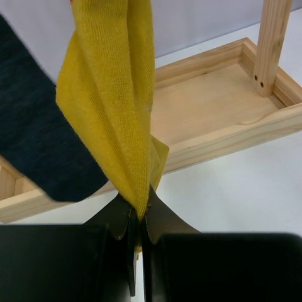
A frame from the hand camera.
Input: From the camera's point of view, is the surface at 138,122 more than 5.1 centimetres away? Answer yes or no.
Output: Yes.
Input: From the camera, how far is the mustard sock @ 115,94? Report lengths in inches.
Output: Roughly 3.8 inches from the viewpoint.
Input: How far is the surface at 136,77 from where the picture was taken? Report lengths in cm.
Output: It's about 10.5 centimetres away.
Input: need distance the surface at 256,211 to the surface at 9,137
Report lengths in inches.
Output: It comes to 12.9 inches.
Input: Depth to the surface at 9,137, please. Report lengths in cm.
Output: I'd estimate 18.1 centimetres.
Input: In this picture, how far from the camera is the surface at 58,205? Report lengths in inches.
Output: 16.8 inches or so.
